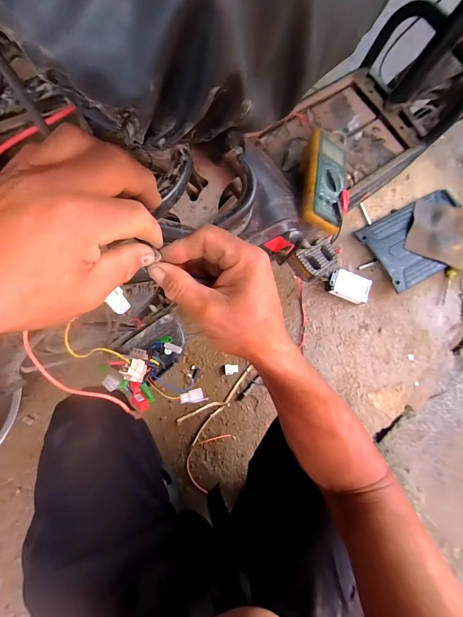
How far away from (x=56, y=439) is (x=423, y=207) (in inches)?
43.97

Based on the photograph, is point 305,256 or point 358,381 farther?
point 358,381

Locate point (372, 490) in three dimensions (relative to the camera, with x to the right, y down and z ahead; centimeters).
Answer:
(14.9, 19.3, 29.5)

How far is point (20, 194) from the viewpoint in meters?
0.145

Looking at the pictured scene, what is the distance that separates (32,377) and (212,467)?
20.66 inches

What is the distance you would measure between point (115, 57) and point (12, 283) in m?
0.111

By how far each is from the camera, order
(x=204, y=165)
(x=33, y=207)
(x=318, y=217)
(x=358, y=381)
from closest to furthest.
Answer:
(x=33, y=207) < (x=204, y=165) < (x=318, y=217) < (x=358, y=381)

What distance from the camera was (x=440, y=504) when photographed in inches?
35.53

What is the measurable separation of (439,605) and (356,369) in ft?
2.036

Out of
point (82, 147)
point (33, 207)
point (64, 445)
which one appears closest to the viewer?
point (33, 207)

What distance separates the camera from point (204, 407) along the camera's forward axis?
74.6 cm

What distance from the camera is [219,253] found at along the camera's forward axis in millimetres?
213

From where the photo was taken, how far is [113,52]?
0.313 feet

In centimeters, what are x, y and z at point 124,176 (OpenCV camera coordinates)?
(-6.9, -8.5, 17.9)

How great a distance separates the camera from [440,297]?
2.834 feet

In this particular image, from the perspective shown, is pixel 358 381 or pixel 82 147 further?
pixel 358 381

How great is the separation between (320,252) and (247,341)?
31.5cm

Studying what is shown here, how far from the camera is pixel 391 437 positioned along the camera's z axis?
3.125ft

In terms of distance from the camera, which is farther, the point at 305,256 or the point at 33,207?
the point at 305,256

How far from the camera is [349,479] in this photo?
0.989 ft

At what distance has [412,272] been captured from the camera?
820 millimetres

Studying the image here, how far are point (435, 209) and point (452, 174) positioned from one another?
0.264m

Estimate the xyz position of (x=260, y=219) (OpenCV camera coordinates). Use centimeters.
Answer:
(4.8, -14.9, 46.2)
